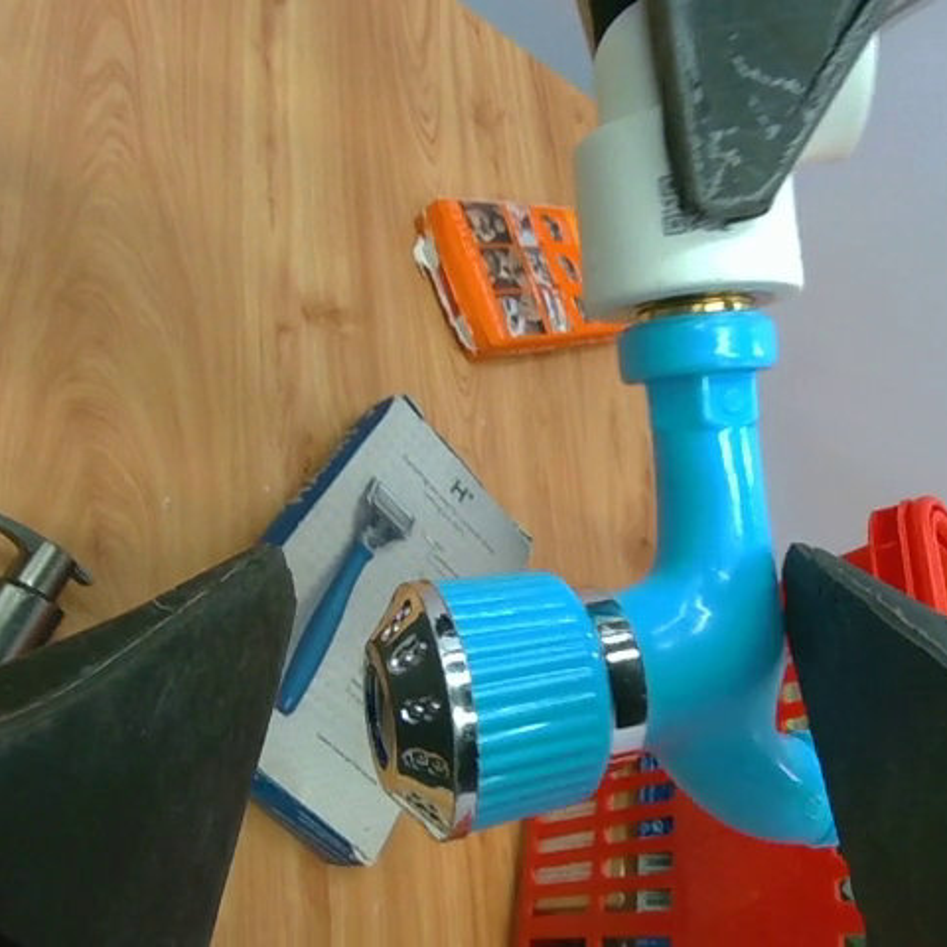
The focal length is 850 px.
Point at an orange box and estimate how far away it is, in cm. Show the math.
Pixel: (496, 251)
Opposite edges: (479, 202), (543, 350)
Span in the image = √((543 - 479)² + (350 - 202)²) = 161 px
Physical span ≈ 10.5 cm
Depth = focal length · physical span / span in the image = 850 · 10.5 / 161 = 55.4 cm
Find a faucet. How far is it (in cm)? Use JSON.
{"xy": [6, 620], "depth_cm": 27.7}
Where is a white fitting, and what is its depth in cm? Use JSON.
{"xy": [657, 255], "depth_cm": 13.1}
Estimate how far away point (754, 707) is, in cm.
13.7
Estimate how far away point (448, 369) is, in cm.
51.7
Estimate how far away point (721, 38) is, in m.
0.122
